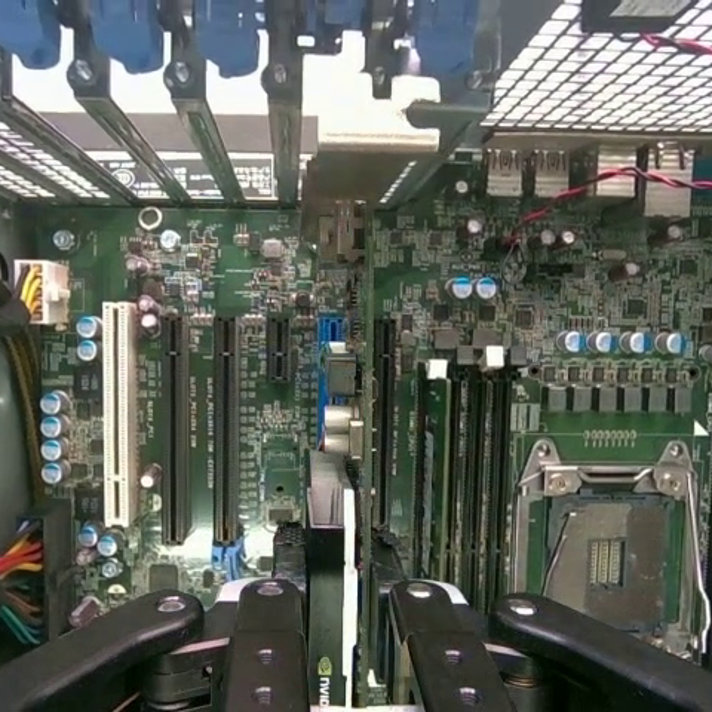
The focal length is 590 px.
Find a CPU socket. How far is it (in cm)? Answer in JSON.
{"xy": [604, 551], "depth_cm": 24.0}
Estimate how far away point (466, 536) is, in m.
0.24
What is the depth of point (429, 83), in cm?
12.2
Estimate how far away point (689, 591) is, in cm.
24.2
